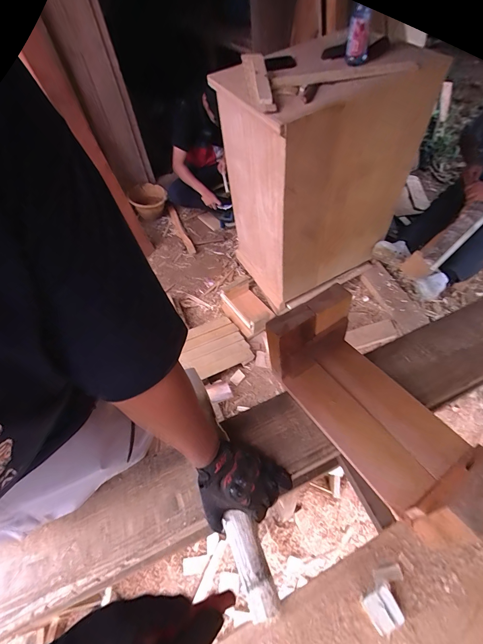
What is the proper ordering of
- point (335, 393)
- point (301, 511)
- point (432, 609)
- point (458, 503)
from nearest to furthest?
point (458, 503)
point (432, 609)
point (335, 393)
point (301, 511)

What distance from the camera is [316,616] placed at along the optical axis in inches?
17.11

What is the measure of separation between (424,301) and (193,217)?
1.52 metres

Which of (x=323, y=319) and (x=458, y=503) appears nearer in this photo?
(x=458, y=503)

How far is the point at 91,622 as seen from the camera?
0.28m

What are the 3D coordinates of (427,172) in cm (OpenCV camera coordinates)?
(117.6, -94.7, 189.0)

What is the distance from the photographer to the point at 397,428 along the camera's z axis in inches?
22.19

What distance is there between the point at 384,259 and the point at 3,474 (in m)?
1.54

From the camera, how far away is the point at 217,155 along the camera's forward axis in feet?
6.44

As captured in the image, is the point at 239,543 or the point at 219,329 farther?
the point at 219,329

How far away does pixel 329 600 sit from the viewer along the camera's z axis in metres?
0.44

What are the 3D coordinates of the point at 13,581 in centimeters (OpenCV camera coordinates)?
(-37.8, 42.8, 49.5)

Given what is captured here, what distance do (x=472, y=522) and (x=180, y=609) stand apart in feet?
1.09

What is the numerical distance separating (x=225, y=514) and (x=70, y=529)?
279 mm

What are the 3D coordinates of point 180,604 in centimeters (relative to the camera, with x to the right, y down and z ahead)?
(-6.3, 29.2, 30.9)

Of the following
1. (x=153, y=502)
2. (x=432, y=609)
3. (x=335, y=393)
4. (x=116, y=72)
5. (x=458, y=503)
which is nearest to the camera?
(x=458, y=503)

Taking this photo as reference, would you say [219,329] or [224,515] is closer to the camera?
[224,515]

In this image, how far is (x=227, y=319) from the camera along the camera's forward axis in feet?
5.01

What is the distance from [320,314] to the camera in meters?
0.56

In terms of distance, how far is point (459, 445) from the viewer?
518 millimetres

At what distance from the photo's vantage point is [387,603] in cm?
41.7

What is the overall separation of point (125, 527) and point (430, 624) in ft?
1.59

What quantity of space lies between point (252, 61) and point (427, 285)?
3.728ft
